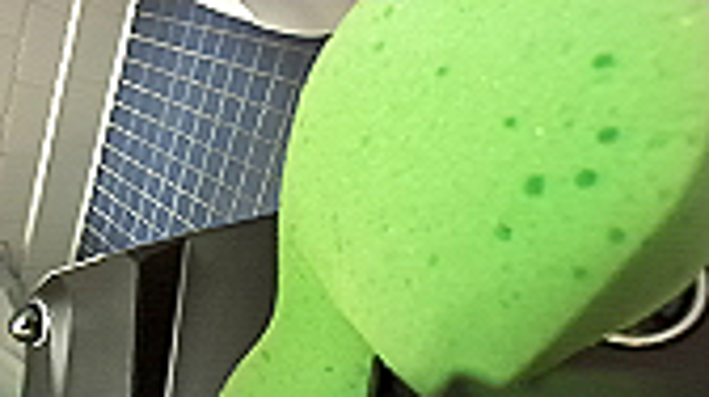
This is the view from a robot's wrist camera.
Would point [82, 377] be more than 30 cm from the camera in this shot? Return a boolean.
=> True
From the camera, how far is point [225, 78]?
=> 66.1 cm
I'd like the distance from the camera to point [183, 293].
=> 36.8 cm
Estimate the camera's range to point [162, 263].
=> 36.6 cm
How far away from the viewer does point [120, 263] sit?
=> 36.1 cm
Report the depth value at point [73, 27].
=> 75.5 cm
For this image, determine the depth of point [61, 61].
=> 76.6 cm
